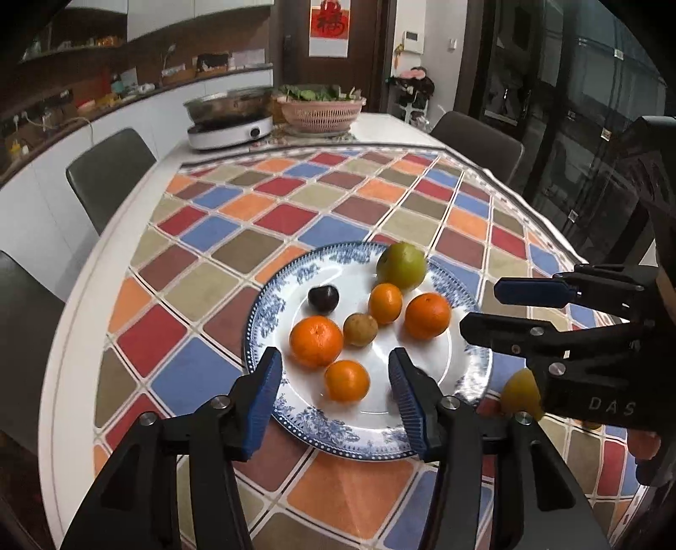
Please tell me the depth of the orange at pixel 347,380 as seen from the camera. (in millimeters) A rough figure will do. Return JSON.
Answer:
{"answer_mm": 160}
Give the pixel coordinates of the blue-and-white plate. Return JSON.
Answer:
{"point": [270, 304]}
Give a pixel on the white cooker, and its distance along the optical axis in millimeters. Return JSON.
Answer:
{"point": [230, 123], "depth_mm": 529}
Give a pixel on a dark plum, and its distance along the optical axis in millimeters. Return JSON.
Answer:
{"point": [323, 298], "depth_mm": 224}
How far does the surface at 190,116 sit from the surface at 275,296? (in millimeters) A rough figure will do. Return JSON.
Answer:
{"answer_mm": 634}
